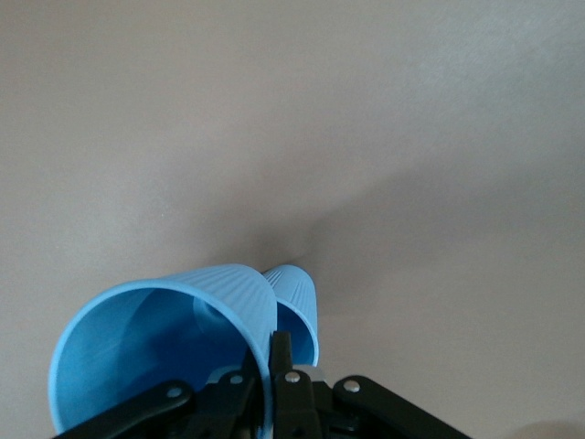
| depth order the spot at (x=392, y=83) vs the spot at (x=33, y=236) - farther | The spot at (x=33, y=236) |
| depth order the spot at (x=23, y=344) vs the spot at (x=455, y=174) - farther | The spot at (x=23, y=344) |
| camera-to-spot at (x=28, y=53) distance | 344 millimetres |
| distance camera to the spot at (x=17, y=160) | 369 millimetres |
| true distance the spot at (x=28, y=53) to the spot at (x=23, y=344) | 328 millimetres |
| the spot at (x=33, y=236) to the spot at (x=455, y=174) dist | 440 millimetres |
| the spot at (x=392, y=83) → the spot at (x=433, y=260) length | 162 millimetres |
